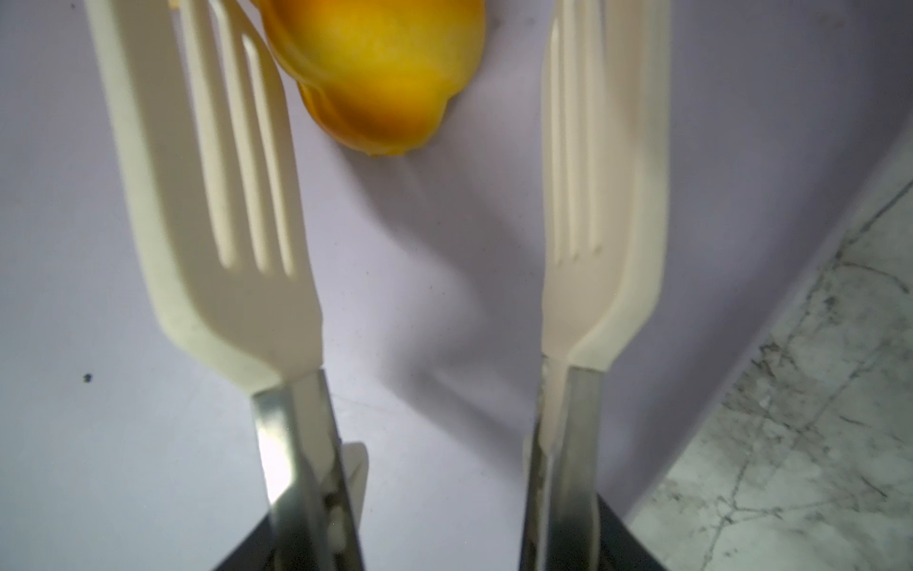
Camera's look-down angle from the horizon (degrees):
80°
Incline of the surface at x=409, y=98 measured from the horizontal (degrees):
48°
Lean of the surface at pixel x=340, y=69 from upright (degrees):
35°
